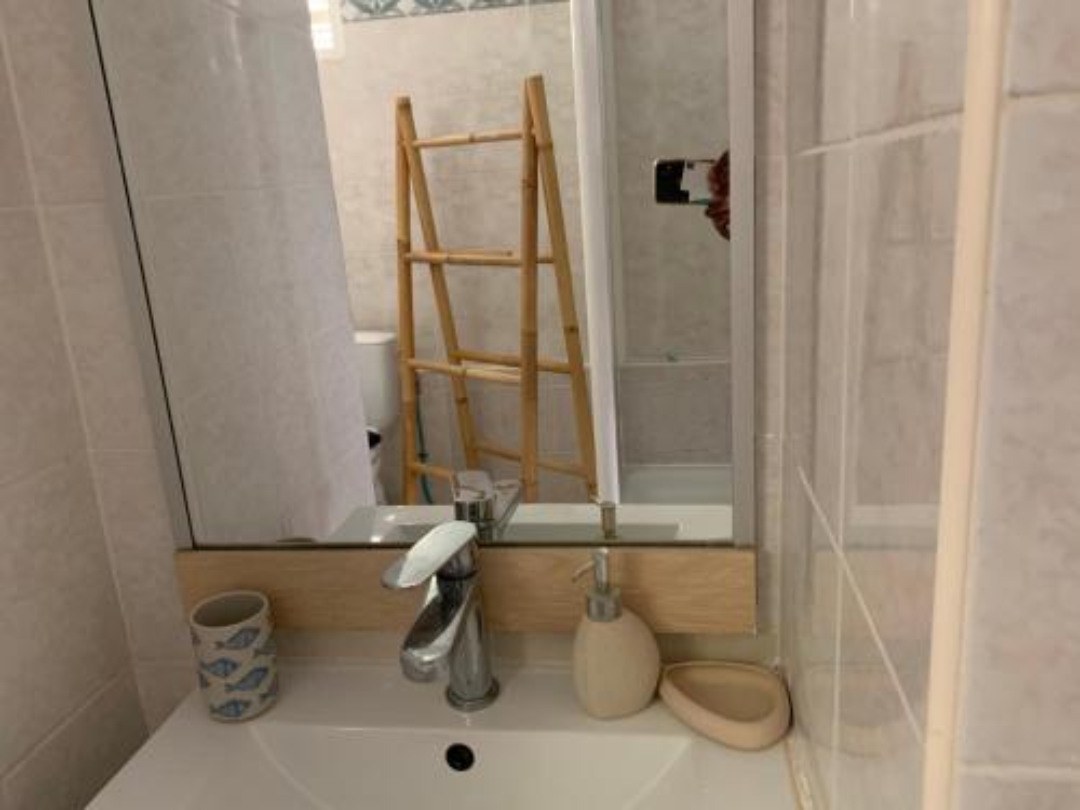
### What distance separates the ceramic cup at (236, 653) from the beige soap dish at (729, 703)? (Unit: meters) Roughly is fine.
0.5 m

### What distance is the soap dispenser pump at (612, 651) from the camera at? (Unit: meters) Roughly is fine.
1.2 m

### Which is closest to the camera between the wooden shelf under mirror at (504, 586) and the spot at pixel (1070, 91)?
the spot at pixel (1070, 91)

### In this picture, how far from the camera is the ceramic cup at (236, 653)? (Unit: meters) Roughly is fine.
1.2 m

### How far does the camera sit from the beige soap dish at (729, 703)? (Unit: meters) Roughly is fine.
1.2 m

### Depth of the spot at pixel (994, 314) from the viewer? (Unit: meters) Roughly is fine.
0.7 m

